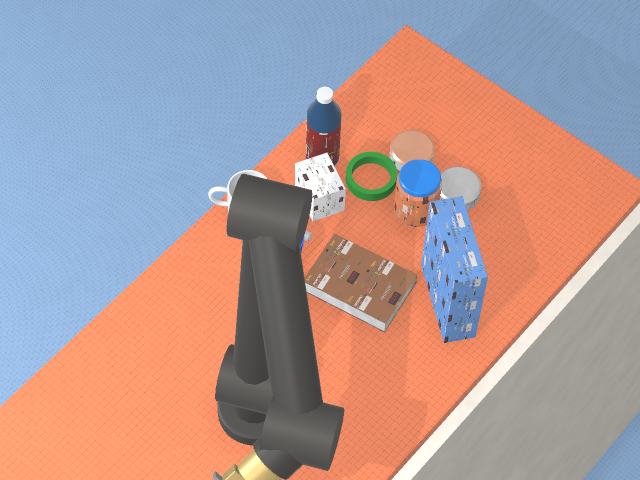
Need the closer of the point at (627,143) and the book seen at (359,282) to the camera. Answer: The book seen at (359,282)
Is the box seen at (453,269) more distant from the camera than 5 metres? Answer: No
I'm checking: the point at (446,171) further than 7.4 metres from the camera? Answer: No
The jar seen at (416,191) nearer to the lens than the point at (200,25)? Answer: Yes
depth of the point at (375,385) Answer: 2.97 metres
In three-dimensional space, how far apart are the point at (375,385) and the point at (200,25)? Answer: 1.63 metres
